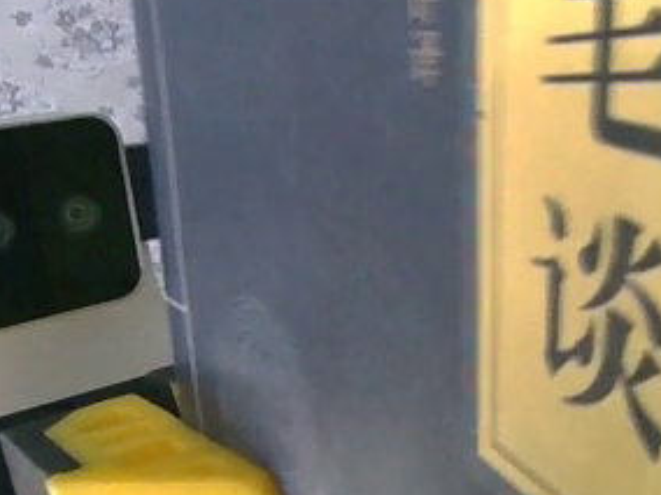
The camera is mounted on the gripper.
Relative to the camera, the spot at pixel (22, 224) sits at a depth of 7in.
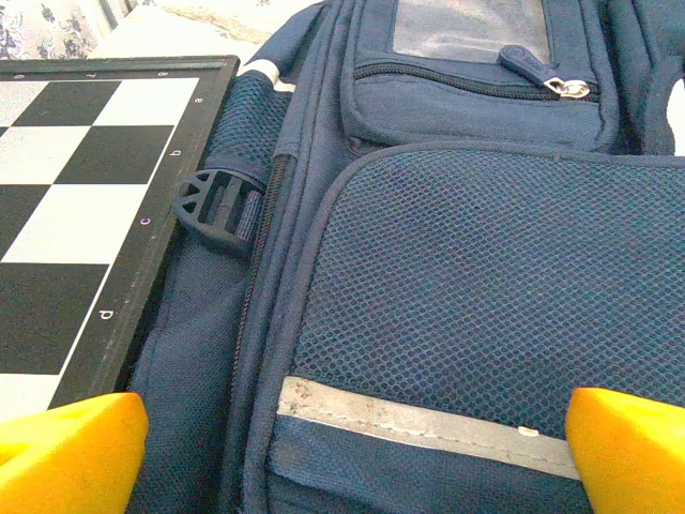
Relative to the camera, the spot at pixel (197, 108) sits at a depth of 8in.
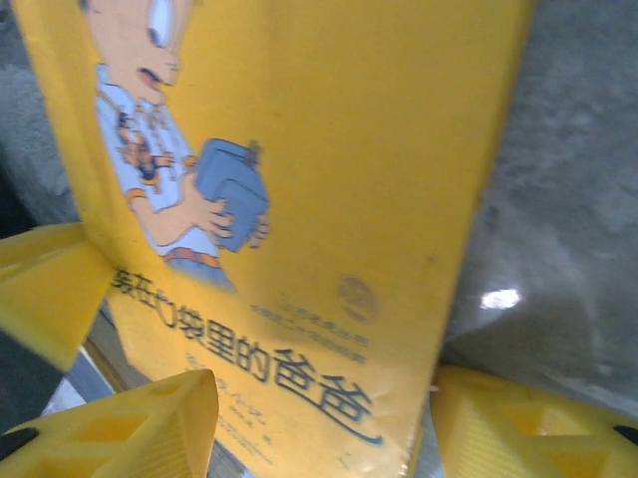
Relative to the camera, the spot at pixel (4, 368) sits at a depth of 4in.
